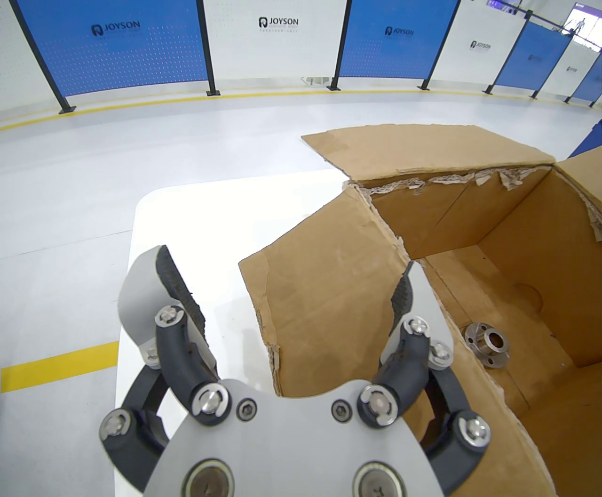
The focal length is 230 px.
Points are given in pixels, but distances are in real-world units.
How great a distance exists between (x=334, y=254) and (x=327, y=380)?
0.073 metres

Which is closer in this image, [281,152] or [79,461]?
[79,461]

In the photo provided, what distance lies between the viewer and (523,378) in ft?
0.807

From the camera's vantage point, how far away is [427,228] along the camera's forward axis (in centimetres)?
27.1

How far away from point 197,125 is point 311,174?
5.959ft

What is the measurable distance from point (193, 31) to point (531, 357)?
9.274ft

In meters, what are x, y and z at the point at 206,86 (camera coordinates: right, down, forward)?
(-0.857, -1.675, 2.176)

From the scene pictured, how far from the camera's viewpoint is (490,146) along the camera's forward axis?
0.840ft

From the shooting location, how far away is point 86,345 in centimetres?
81.8

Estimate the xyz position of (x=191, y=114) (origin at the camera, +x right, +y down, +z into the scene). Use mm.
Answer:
(-882, -1224, 1920)

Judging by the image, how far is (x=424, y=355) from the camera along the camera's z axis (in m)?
0.072

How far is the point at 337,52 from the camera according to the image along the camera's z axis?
2337mm

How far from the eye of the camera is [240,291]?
287 mm

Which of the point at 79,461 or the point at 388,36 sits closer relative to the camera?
the point at 79,461

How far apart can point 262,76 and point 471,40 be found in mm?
2862

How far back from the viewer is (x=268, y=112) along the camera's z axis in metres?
2.065

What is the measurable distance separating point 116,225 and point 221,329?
4.122ft

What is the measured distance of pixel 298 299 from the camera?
144mm

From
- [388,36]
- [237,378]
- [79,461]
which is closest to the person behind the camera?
[237,378]

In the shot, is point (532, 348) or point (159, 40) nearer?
point (532, 348)

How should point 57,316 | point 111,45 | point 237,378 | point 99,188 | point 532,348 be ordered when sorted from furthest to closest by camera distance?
point 111,45
point 99,188
point 57,316
point 532,348
point 237,378

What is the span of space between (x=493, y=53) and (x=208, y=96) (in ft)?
13.131

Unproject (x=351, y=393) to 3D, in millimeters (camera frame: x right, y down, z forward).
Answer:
(16, 38, 61)
